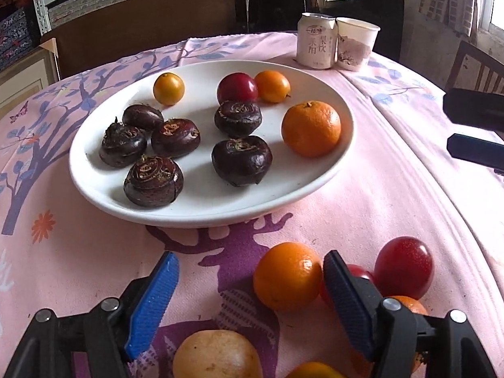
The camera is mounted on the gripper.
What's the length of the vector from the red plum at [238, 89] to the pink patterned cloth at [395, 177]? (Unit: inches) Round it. 7in
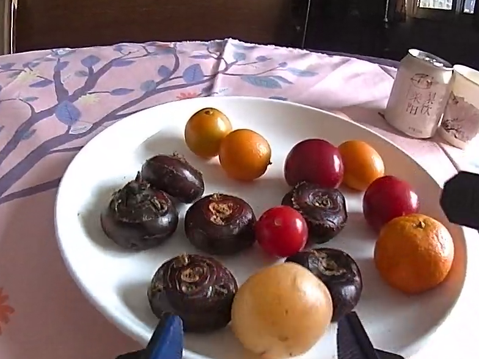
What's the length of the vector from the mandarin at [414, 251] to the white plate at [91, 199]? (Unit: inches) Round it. 7in
